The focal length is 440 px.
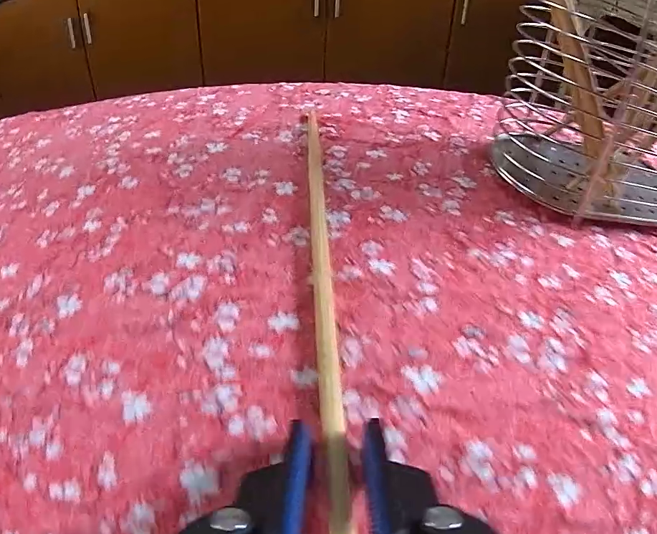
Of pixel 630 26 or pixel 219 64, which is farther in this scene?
pixel 219 64

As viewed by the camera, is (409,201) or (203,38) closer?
(409,201)

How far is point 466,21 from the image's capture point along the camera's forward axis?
1144 millimetres

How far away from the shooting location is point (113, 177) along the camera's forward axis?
0.225 metres

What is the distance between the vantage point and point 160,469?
113mm

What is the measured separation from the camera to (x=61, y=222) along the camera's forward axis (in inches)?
7.78

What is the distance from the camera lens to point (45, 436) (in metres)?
0.117

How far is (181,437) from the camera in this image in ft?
0.399

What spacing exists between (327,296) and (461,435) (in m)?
0.067

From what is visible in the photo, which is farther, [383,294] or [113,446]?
[383,294]

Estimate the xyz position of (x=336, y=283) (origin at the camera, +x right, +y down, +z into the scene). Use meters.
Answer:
(0.003, 0.006, 0.170)

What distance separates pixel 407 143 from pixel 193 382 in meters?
0.185

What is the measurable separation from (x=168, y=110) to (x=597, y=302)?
0.950ft

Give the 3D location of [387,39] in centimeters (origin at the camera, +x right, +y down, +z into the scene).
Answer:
(17.1, -68.7, 119.3)

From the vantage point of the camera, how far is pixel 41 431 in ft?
0.386

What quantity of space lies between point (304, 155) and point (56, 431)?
18.2cm

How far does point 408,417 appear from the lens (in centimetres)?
12.9
